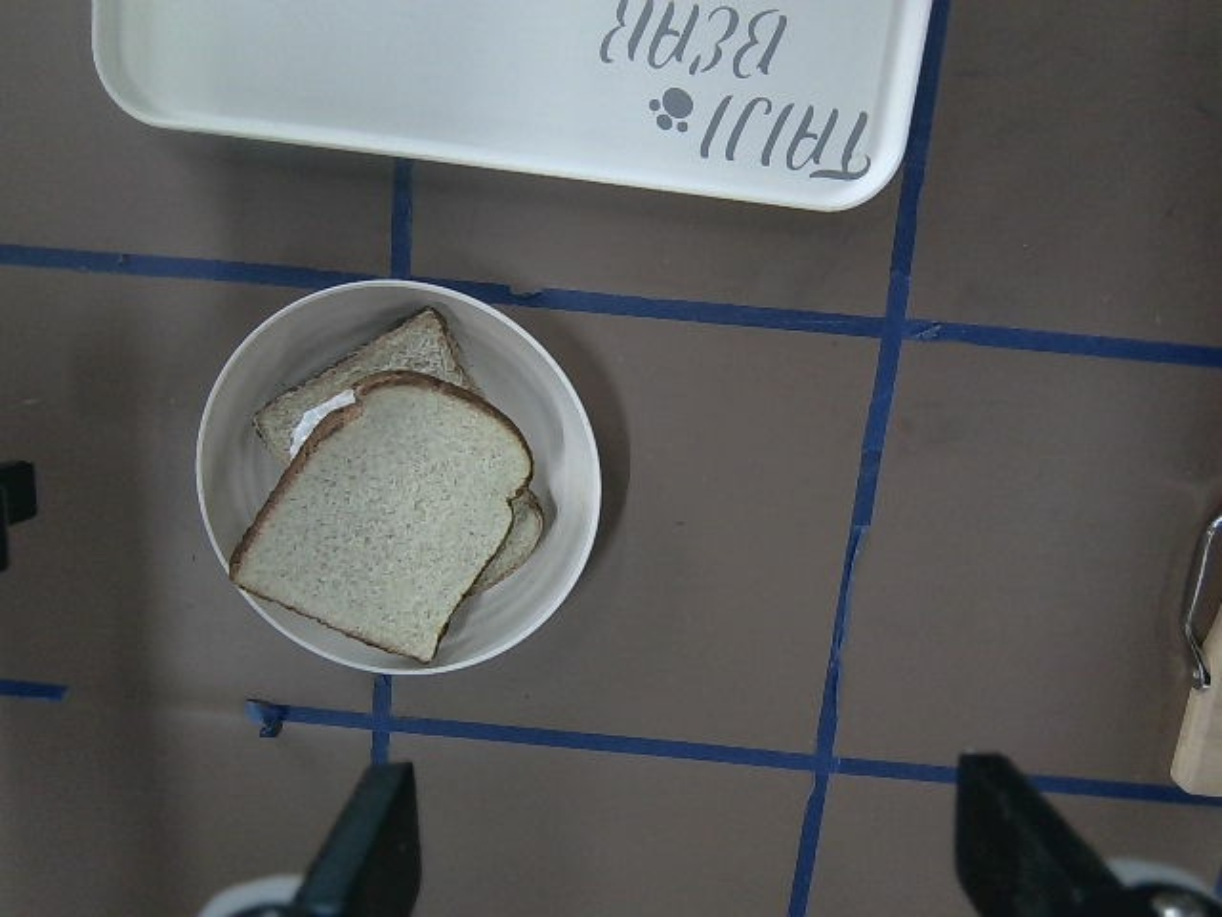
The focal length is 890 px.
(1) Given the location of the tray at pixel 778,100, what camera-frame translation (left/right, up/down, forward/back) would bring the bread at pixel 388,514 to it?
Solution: Right 18.3 centimeters; up 19.4 centimeters; back 0.5 centimeters
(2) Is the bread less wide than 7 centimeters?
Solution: No
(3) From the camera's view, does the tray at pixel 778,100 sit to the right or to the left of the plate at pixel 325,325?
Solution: Right
